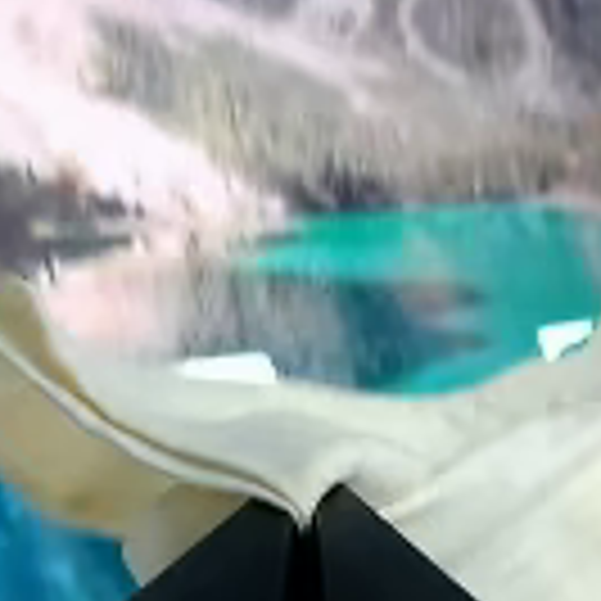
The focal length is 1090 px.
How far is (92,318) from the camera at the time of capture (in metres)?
0.55

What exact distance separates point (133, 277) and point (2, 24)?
150 millimetres

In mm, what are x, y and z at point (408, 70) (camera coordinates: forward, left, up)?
(710, -70, 149)

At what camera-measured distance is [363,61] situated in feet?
2.27

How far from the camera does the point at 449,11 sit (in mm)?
747

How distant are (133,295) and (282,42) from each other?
20.0cm

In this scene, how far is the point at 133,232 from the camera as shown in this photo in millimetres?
577

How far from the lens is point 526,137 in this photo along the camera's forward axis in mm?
744

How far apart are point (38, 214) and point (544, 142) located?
0.36 metres

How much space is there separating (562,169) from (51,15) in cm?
35.7

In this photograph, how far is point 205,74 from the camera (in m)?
0.63

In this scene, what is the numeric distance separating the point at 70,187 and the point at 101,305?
6.5 centimetres

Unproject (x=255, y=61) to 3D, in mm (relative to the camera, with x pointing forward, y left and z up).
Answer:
(652, 27, 142)

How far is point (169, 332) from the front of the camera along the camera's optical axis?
0.57 meters

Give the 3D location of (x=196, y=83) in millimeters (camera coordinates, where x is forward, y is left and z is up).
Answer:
(626, 59, 124)

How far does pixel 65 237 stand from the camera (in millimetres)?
557

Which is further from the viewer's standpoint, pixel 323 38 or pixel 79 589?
pixel 323 38

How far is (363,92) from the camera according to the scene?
685 mm

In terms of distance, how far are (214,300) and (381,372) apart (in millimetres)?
107
